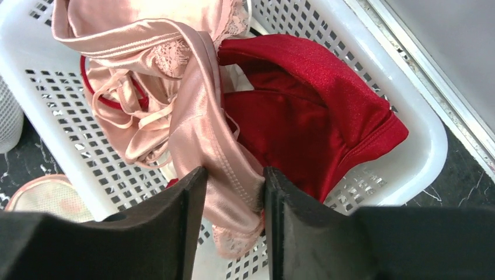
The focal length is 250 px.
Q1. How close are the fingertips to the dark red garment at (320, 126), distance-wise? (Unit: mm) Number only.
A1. 77

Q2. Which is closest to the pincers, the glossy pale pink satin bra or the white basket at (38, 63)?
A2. glossy pale pink satin bra

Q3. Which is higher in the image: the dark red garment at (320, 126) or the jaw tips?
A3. the dark red garment at (320, 126)

